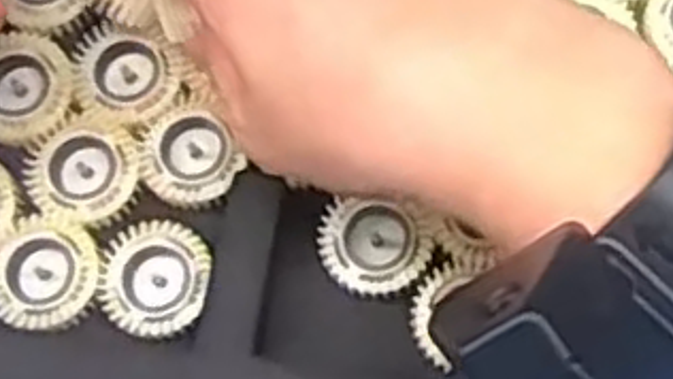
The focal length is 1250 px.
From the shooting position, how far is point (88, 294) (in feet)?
1.16

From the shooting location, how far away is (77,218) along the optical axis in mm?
358

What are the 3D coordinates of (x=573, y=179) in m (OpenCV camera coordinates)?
(0.046, -0.002, 0.243)

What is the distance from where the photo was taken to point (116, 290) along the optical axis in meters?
0.35

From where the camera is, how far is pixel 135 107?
0.36 meters

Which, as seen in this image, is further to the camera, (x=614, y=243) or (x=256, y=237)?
(x=256, y=237)

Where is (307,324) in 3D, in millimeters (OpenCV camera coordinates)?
(-8, 37, 345)

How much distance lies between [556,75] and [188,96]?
5.69 inches

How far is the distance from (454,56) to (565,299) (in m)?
0.06

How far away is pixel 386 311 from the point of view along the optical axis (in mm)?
347

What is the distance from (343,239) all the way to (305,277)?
0.049 feet

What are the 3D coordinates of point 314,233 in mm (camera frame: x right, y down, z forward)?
(-6, 12, 351)

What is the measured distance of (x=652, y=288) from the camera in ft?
0.78

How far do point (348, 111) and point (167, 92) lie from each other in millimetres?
120

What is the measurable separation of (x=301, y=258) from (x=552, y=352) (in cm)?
15.2

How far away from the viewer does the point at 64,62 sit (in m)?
0.37

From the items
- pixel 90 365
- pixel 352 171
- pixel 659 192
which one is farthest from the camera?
pixel 90 365

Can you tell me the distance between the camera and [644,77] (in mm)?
251

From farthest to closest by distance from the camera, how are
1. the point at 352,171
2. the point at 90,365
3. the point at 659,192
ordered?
1. the point at 90,365
2. the point at 352,171
3. the point at 659,192

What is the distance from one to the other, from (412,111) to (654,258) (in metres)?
0.06

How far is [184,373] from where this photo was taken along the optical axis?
13.06 inches

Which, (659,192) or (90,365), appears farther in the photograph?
(90,365)

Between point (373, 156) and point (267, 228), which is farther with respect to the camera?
point (267, 228)
